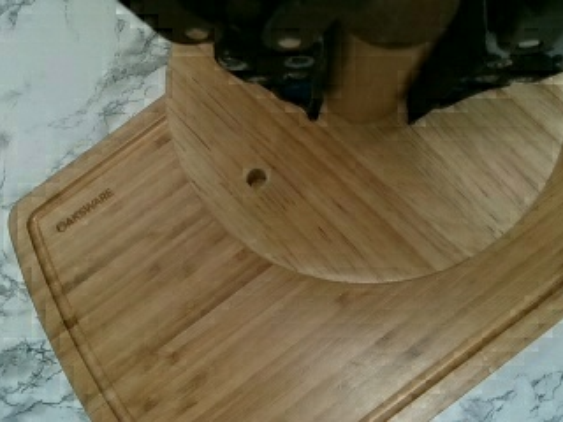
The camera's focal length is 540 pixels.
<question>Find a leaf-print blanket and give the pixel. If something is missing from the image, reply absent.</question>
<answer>absent</answer>
